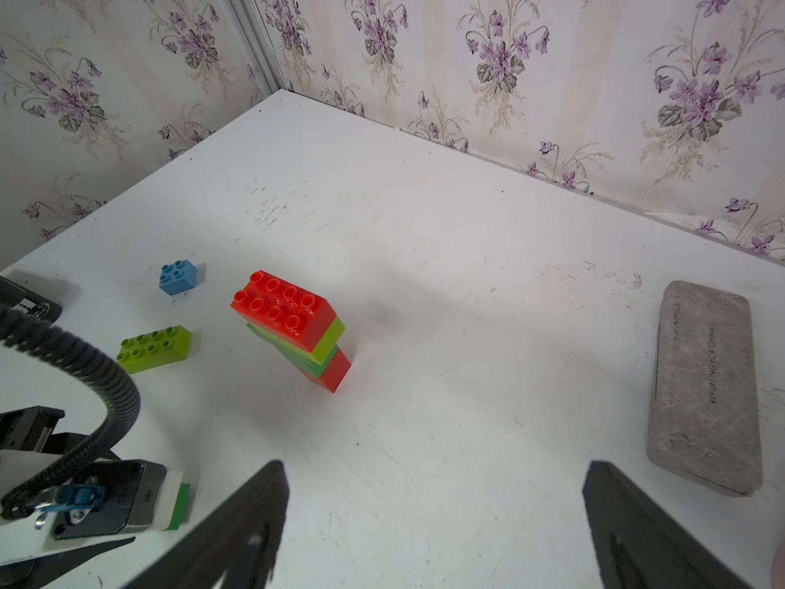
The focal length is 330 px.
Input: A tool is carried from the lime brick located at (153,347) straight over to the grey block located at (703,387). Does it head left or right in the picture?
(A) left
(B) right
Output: B
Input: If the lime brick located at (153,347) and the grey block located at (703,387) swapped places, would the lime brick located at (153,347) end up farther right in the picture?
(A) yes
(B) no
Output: A
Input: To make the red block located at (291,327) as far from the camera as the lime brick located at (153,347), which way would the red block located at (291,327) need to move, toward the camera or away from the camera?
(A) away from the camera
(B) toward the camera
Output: A
